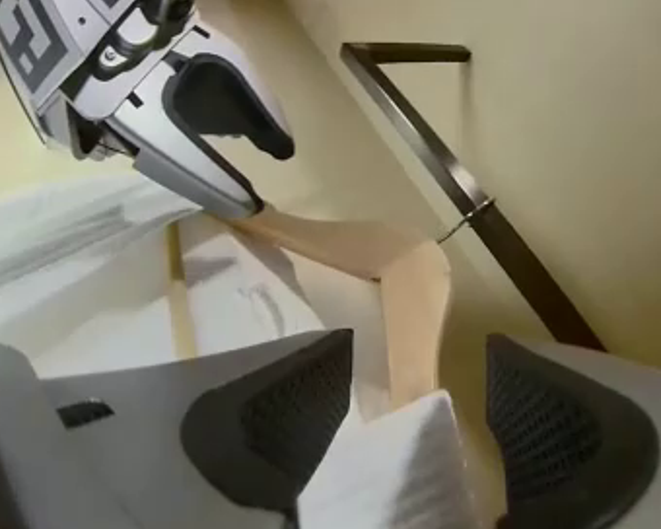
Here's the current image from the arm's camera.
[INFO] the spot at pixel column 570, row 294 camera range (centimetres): 33.8
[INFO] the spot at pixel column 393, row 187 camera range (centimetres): 53.7
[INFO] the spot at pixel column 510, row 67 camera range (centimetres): 26.6
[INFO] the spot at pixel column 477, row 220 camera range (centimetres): 19.8
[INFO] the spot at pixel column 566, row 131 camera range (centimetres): 24.3
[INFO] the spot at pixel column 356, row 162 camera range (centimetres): 54.8
